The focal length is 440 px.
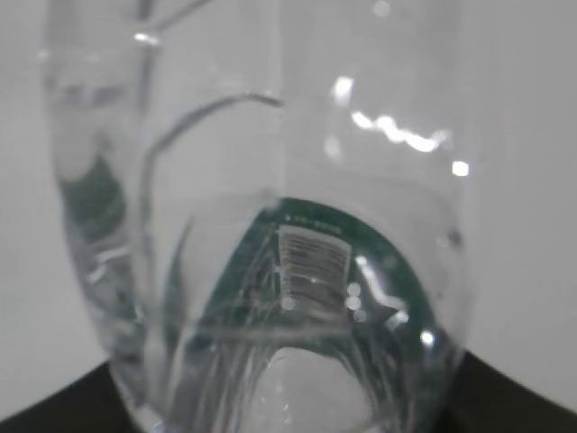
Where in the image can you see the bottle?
(271, 271)

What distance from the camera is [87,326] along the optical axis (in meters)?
0.272

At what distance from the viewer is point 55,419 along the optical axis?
0.061 meters

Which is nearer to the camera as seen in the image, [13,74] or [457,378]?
[457,378]

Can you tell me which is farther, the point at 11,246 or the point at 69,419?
the point at 11,246

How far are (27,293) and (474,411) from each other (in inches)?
8.73

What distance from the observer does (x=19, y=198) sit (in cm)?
20.6

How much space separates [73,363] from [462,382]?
0.255 m

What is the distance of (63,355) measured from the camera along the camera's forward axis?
0.252 meters

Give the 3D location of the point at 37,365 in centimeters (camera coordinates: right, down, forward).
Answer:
(-13.1, 8.6, 23.1)

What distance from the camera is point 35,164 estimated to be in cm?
21.6

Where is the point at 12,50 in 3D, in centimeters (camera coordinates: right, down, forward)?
(-12.2, -6.6, 19.5)

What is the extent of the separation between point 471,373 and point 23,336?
8.69 inches

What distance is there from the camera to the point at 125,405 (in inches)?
2.55

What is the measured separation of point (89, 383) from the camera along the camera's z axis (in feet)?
0.233

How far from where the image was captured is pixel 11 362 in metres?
0.212

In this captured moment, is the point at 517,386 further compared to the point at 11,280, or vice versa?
the point at 11,280
